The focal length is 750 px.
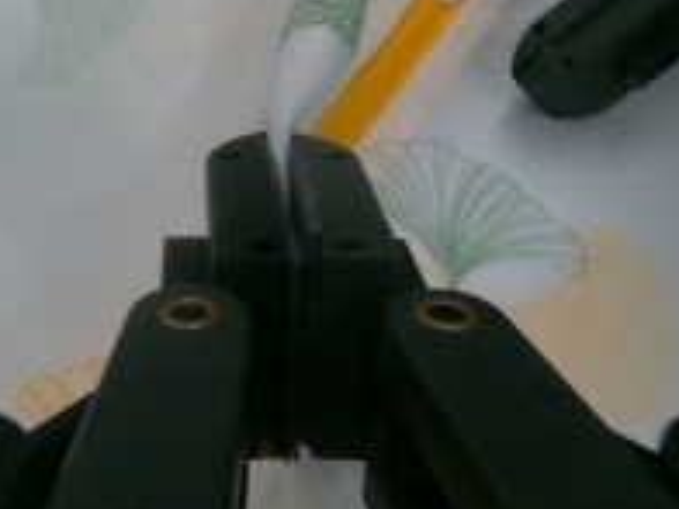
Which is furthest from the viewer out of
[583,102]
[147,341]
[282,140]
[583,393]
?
[583,102]

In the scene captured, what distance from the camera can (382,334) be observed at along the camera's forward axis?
80 mm

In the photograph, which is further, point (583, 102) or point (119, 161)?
point (583, 102)

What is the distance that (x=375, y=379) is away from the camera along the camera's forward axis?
0.284 feet

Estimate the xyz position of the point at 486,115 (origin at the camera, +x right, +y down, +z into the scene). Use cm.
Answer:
(3.5, -3.4, 18.9)

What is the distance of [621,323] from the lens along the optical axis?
0.17 metres

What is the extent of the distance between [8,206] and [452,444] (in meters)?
0.12

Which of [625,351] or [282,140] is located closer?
[282,140]

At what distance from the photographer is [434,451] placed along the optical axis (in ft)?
0.22

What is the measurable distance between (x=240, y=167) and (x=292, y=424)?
3.9 centimetres

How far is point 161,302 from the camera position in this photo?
0.260ft

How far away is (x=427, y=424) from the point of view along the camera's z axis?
0.228 feet

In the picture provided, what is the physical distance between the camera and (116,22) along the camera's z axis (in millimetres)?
180

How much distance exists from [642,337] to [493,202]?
4.1 cm

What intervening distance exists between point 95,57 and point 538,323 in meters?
0.12

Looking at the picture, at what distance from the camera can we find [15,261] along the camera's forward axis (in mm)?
144

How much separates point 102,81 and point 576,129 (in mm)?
115

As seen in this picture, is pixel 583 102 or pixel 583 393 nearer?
pixel 583 393

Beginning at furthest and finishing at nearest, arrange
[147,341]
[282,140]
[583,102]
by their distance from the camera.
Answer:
[583,102], [282,140], [147,341]

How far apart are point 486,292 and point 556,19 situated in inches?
2.59

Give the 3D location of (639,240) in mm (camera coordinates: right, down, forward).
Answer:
(66, -3, 180)

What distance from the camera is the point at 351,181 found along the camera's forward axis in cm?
10.6

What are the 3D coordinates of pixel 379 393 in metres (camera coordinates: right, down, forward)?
(0.004, 0.015, 0.086)
